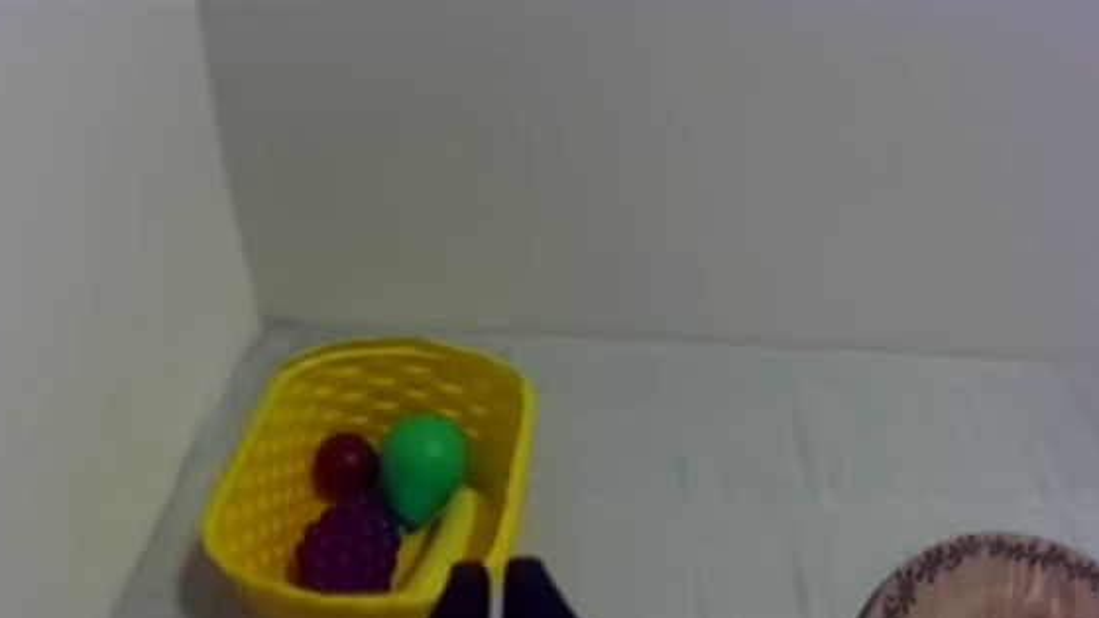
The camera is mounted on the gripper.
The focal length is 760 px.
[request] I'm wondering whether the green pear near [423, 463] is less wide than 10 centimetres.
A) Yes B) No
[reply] A
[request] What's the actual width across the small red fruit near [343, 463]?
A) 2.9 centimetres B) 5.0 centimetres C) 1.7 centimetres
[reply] B
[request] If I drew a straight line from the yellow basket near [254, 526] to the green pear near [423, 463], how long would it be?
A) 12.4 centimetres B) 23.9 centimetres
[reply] A
